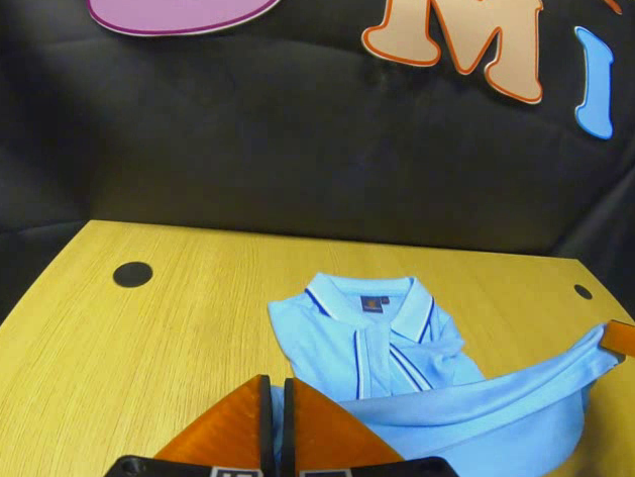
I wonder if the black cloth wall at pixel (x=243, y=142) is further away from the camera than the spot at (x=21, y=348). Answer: Yep.
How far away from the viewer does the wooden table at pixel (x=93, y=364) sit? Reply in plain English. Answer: 0.224 m.
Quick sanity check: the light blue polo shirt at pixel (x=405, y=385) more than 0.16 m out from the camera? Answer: Yep.
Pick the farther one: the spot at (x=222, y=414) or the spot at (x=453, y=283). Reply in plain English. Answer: the spot at (x=453, y=283)
